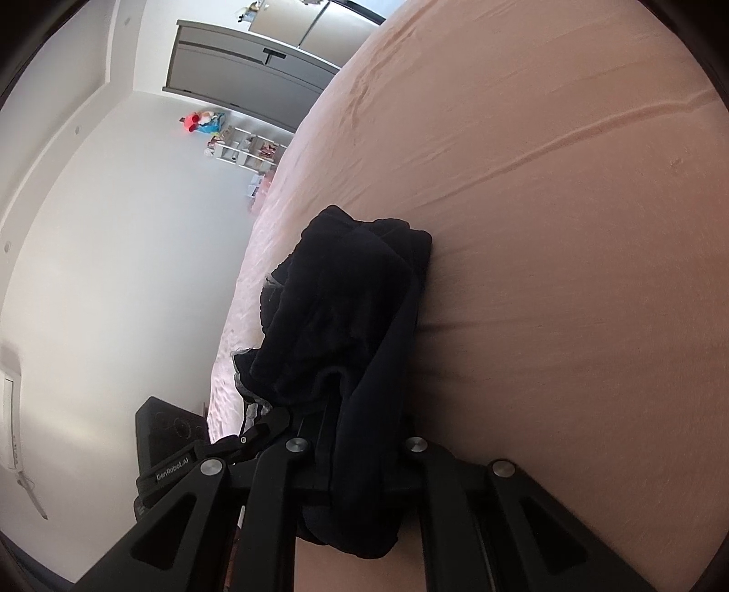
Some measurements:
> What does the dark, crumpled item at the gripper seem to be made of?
It seems to be made of soft fabric.
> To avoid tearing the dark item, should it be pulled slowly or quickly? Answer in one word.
Slowly
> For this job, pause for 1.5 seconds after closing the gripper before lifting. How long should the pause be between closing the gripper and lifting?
1.5 seconds
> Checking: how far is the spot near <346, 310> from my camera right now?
0.3 feet
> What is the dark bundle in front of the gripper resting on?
a pinkish sheet
